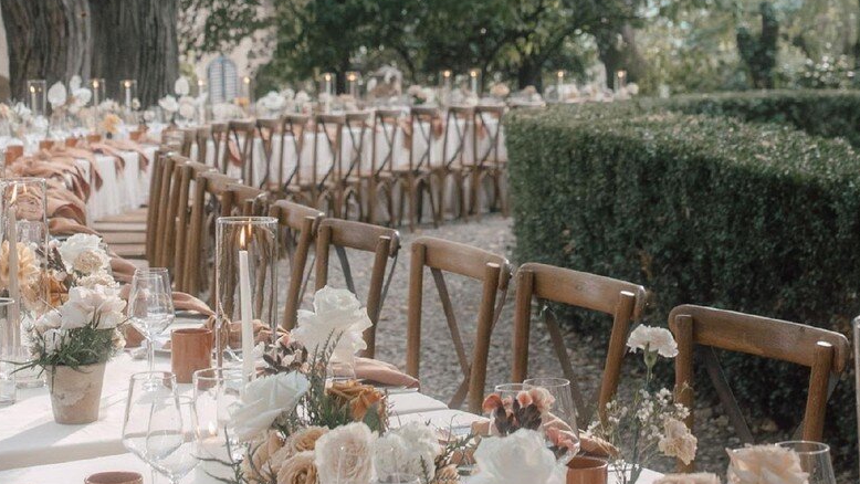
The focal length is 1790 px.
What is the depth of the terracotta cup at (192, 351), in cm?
363.9
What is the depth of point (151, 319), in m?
3.732
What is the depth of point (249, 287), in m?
3.602
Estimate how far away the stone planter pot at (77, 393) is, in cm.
370.7
